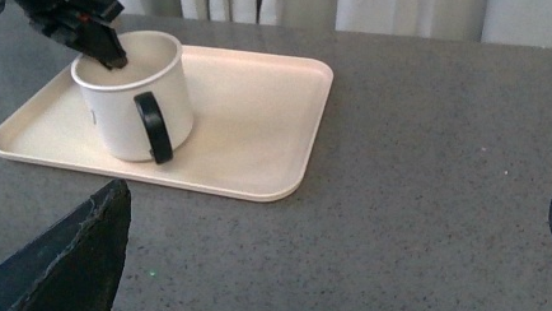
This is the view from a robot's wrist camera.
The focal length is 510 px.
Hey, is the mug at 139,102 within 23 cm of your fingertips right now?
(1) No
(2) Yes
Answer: 1
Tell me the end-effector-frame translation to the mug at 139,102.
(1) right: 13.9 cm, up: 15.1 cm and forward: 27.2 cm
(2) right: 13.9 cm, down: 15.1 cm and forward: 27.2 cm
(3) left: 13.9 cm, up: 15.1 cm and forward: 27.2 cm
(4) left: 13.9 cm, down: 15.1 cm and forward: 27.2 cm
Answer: 4
